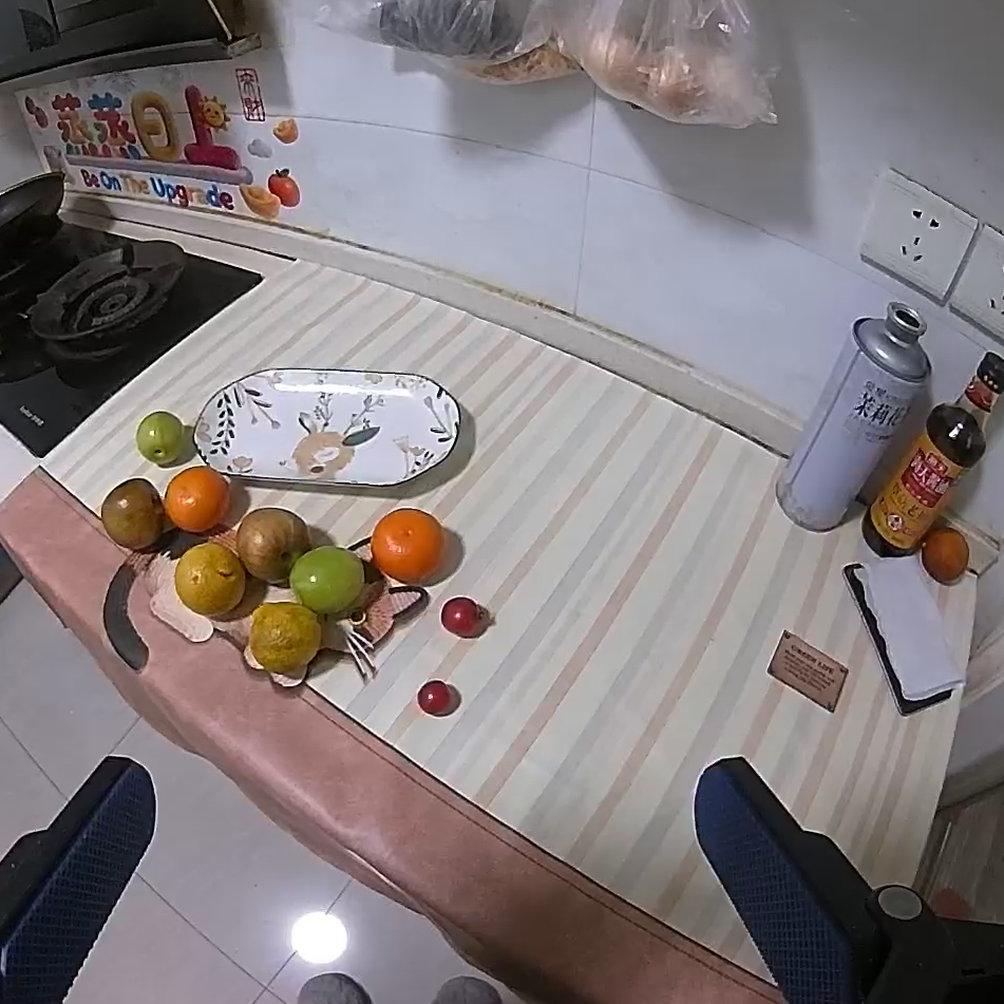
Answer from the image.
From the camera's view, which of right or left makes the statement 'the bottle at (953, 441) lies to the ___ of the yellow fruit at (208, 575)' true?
right
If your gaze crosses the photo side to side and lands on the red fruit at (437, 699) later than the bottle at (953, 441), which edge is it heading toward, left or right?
left
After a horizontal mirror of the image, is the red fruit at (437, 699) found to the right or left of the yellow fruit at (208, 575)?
left
